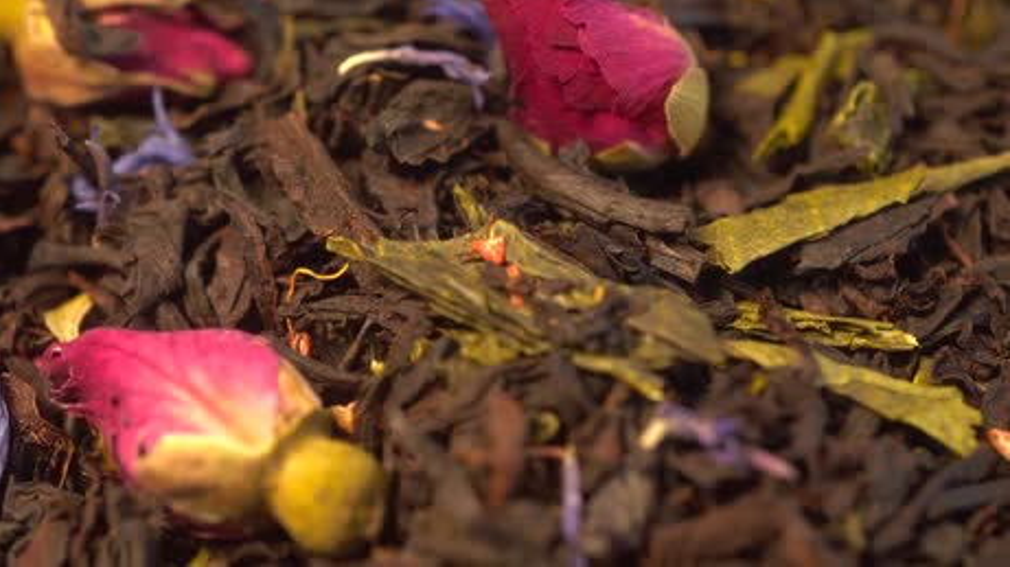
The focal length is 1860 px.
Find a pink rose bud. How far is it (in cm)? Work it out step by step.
Position in the image: (217, 434)
Edge pixels: (51, 346), (380, 517)
Span in pixels = sqrt((380 - 51)**2 + (517 - 346)**2) = 371 px
True span ~ 1.9 cm
Distance from the camera = focal length * true span / span in pixels = 1860 * 1.9 / 371 = 9.5 cm
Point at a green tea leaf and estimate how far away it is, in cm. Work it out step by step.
Position in the image: (881, 395)
Edge pixels: (728, 342), (973, 427)
Span in pixels = sqrt((973 - 728)**2 + (427 - 342)**2) = 259 px
True span ~ 1.4 cm
Distance from the camera = focal length * true span / span in pixels = 1860 * 1.4 / 259 = 10.1 cm
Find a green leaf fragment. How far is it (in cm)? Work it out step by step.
Position in the image: (551, 290)
Edge pixels: (327, 246), (721, 355)
Span in pixels = sqrt((721 - 327)**2 + (355 - 246)**2) = 409 px
True span ~ 2.1 cm
Distance from the camera = focal length * true span / span in pixels = 1860 * 2.1 / 409 = 9.6 cm
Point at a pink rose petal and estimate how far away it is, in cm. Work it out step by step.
Position in the image: (167, 388)
Edge pixels: (42, 373), (279, 395)
Span in pixels = sqrt((279 - 42)**2 + (395 - 373)**2) = 238 px
True span ~ 1.3 cm
Distance from the camera = focal length * true span / span in pixels = 1860 * 1.3 / 238 = 10.2 cm
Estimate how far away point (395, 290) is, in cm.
10.2
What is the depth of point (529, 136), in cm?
11.2
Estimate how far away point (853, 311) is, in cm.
10.6
